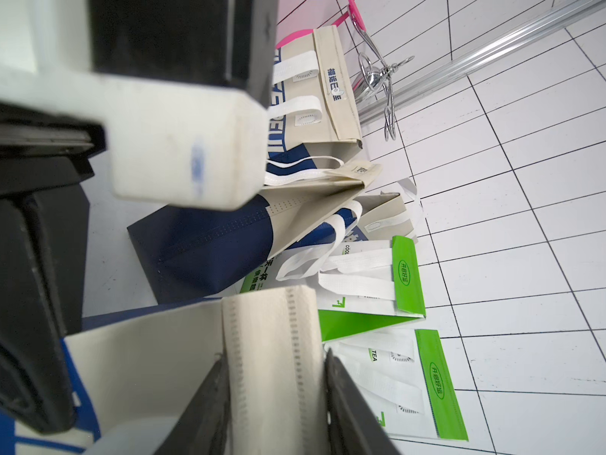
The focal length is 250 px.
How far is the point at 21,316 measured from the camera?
7.1cm

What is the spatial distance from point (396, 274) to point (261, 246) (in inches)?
7.74

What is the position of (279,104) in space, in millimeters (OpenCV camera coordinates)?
(-31, -144, 318)

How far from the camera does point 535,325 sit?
45.1 cm

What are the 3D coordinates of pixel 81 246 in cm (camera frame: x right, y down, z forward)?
(-8.4, 0.7, 8.7)

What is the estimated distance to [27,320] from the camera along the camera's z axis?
0.237 feet

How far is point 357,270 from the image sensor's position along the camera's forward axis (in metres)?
0.353

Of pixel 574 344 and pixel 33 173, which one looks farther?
pixel 574 344

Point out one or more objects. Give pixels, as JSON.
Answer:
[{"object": "cream top band", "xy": [268, 346]}]

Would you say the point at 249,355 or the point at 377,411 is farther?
the point at 377,411

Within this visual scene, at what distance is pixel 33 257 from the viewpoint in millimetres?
70

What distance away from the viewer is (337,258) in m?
0.366

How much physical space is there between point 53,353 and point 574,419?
1.986 ft

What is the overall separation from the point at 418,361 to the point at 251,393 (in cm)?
35.1

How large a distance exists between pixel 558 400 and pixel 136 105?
0.604 m

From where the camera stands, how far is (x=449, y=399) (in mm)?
338

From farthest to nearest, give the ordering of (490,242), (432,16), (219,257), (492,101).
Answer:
(492,101)
(432,16)
(490,242)
(219,257)

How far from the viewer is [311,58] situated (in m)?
0.345
